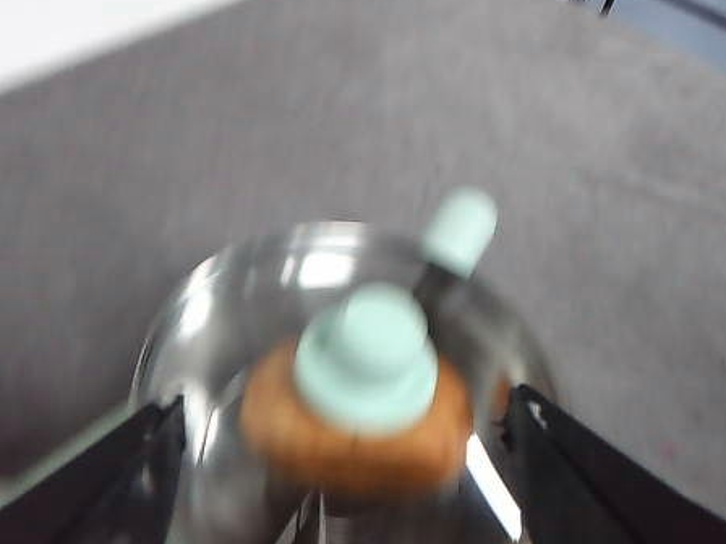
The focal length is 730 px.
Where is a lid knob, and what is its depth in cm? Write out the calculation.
Location: (367, 357)
Edge pixels: (331, 308), (410, 426)
Size in the image = sqrt((410 - 331)**2 + (426 - 308)**2) = 142 px
Real size ~ 4.7 cm
Depth = focal length * real size / size in the image = 730 * 4.7 / 142 = 24.2 cm
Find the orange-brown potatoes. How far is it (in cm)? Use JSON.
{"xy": [350, 441], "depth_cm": 25.3}
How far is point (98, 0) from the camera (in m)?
0.60
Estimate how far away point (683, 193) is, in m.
0.61
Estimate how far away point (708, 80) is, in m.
0.74
